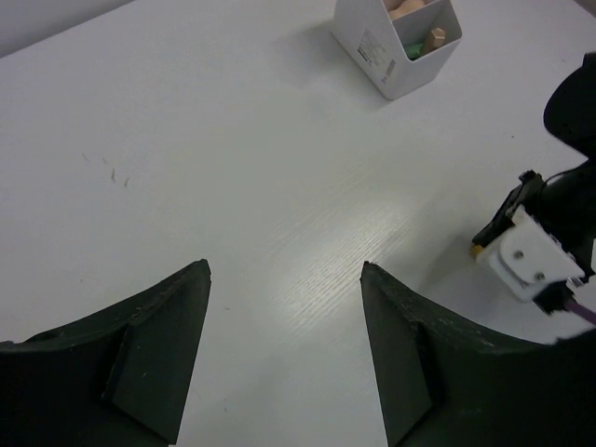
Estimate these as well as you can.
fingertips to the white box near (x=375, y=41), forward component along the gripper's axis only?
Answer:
Approximately 0.379 m
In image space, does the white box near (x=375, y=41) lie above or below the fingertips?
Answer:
Above
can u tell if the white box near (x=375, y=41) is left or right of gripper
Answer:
Right
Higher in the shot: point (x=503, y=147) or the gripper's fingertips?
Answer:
Point (x=503, y=147)
